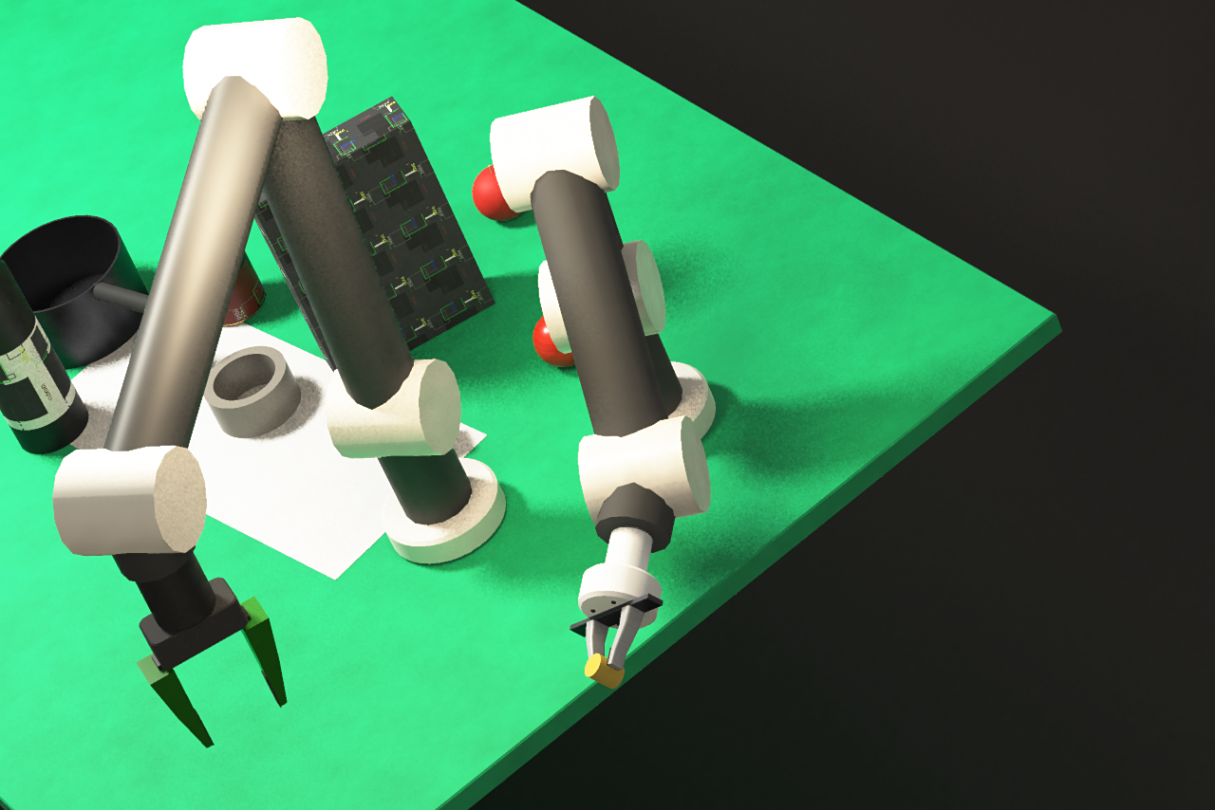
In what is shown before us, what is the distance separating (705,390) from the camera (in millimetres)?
4817

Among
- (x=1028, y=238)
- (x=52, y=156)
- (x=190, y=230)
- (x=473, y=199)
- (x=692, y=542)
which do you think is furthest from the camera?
(x=1028, y=238)

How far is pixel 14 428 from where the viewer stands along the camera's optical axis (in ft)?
16.913

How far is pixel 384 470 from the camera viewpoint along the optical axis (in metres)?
4.773

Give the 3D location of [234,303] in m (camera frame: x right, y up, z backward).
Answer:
(-0.434, 0.119, -5.204)

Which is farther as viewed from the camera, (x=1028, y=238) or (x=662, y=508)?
(x=1028, y=238)

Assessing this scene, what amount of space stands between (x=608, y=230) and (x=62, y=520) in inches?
27.94

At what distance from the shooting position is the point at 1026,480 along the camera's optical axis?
18.506 feet

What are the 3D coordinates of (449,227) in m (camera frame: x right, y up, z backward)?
(-0.178, 0.200, -5.016)

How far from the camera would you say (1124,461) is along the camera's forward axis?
5607 millimetres

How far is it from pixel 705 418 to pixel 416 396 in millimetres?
335

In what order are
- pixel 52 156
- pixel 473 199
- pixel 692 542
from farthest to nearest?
1. pixel 52 156
2. pixel 473 199
3. pixel 692 542

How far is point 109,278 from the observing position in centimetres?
522.6

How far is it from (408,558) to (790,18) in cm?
190.9

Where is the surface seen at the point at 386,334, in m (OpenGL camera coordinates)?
(-0.230, 0.074, -4.653)

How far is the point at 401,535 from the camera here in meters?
4.803

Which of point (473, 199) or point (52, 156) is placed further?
point (52, 156)

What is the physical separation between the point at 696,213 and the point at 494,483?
0.470 m

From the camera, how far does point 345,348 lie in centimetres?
464.9

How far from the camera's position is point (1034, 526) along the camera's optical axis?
557.5 cm

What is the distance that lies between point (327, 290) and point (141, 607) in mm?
512

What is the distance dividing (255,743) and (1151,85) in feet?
6.511
